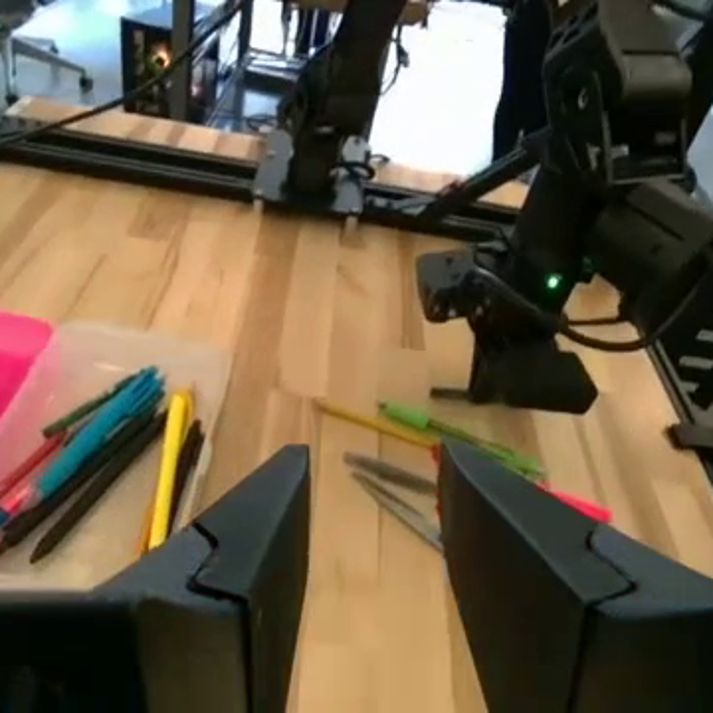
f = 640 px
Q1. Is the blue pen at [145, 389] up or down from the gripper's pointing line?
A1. Down

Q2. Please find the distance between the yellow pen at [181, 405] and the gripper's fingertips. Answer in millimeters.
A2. 375 millimeters

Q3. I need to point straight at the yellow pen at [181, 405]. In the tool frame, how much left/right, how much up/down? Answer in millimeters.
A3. 112 millimeters to the left; 133 millimeters down

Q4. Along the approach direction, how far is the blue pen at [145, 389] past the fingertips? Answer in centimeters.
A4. 34 centimeters

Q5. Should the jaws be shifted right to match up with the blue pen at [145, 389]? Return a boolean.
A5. False

